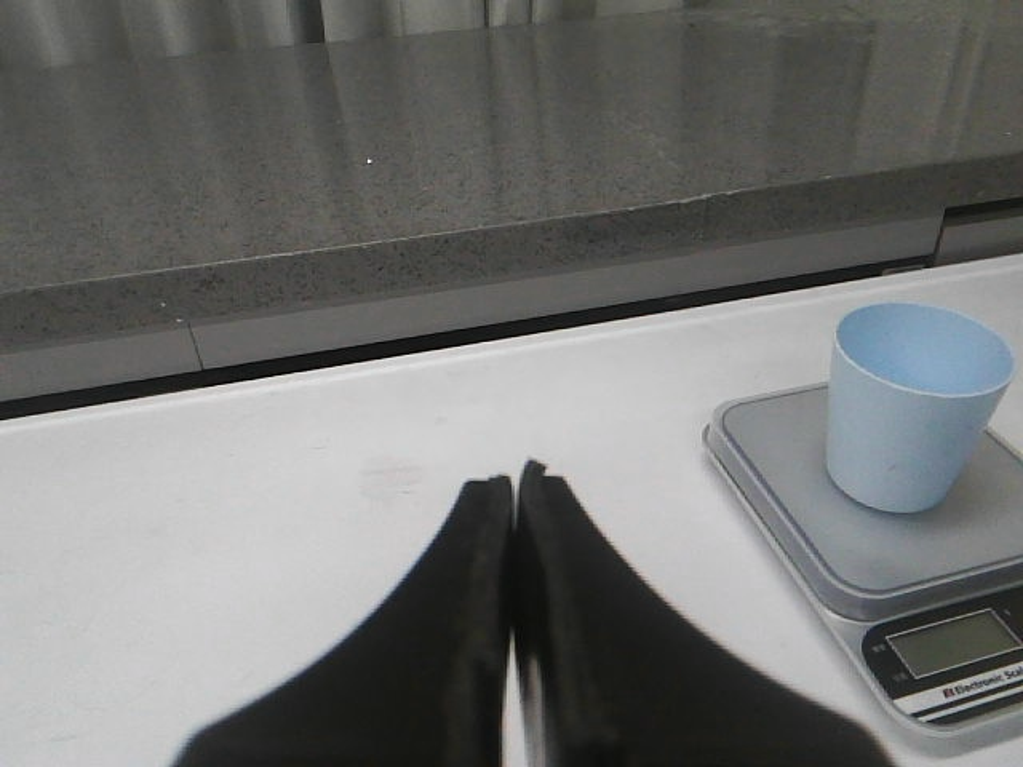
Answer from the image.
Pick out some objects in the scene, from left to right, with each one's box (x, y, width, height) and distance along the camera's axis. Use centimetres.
- gray digital scale: [705, 385, 318, 350]; 35.6 cm
- blue plastic cup: [826, 304, 189, 209]; 38.1 cm

